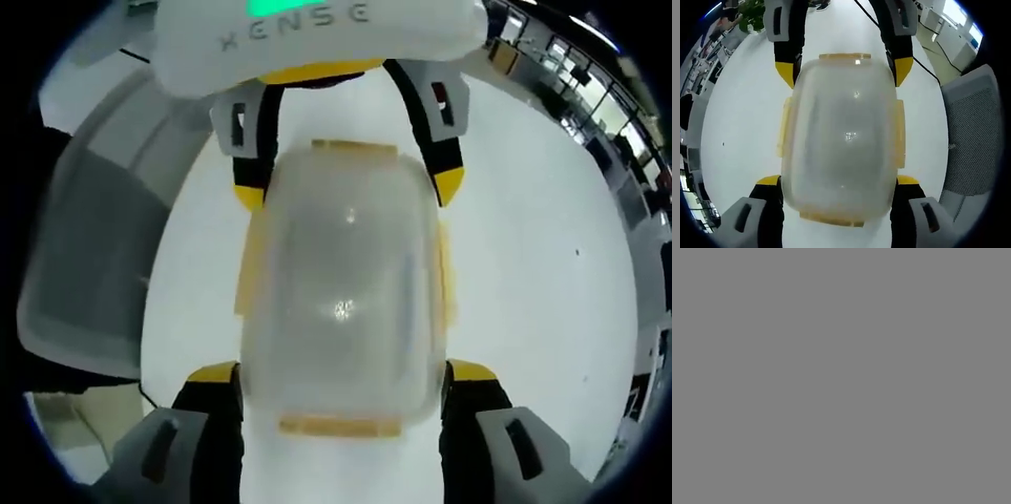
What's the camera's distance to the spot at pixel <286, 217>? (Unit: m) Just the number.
0.14
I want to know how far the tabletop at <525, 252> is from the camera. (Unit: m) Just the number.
0.20
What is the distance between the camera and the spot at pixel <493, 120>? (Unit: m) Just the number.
0.29
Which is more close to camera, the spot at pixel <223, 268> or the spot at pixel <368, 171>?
spot at pixel <368, 171>
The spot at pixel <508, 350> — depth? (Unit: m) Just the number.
0.17
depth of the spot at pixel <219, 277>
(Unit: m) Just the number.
0.19
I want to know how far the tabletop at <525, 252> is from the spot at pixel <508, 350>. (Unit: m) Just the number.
0.12
